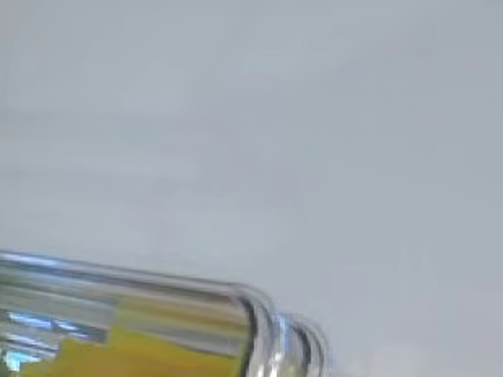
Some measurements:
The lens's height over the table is 0.19 m.
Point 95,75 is 0.00 m above the table.
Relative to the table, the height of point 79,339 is 0.03 m.
